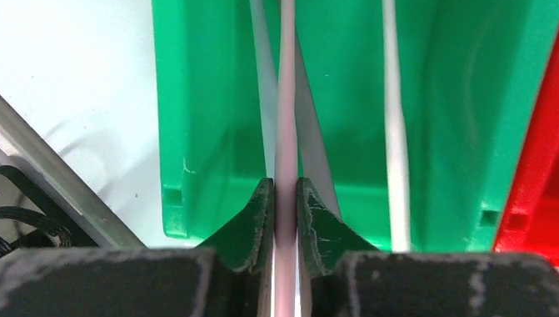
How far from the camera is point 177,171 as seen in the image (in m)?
0.125

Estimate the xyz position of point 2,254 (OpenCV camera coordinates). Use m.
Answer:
(-0.177, 0.061, 0.237)

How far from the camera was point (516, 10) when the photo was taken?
0.105m

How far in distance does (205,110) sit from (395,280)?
114mm

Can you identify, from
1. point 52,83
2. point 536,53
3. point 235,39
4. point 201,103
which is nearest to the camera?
point 536,53

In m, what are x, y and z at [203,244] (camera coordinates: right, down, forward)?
(-0.017, 0.020, 0.084)

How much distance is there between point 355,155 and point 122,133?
13.2cm

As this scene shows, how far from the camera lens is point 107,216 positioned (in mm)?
229

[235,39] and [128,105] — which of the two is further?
[128,105]

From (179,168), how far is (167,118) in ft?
0.059

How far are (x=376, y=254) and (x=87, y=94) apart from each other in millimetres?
204

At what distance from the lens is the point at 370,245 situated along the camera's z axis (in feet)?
0.264

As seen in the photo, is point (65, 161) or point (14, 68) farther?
point (65, 161)

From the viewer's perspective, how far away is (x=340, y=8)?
0.171m

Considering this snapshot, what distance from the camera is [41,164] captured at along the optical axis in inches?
8.54

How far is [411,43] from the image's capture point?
175 millimetres

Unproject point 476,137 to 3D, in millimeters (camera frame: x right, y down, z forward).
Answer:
(71, -8, 126)

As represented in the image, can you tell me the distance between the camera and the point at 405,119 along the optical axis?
0.188 m

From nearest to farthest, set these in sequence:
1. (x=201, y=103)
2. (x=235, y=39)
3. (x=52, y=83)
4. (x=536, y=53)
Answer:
(x=536, y=53) → (x=201, y=103) → (x=235, y=39) → (x=52, y=83)

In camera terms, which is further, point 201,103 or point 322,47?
point 322,47

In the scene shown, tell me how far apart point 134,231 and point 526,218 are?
209 millimetres

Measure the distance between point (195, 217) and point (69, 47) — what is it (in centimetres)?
12.3

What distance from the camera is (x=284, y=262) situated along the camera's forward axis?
11.4 centimetres
